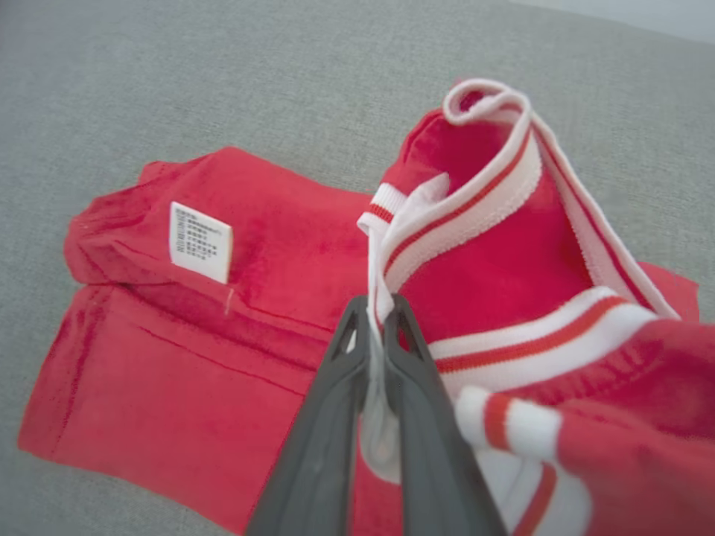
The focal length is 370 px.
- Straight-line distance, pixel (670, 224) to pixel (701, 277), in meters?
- About 0.032 meters apart.
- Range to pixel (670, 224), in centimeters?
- Approximately 18.1 centimeters.
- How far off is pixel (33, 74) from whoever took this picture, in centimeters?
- It's 28.5 centimeters away.
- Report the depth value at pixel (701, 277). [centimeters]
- The depth is 16.6 centimeters.
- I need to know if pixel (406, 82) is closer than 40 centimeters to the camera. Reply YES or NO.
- YES
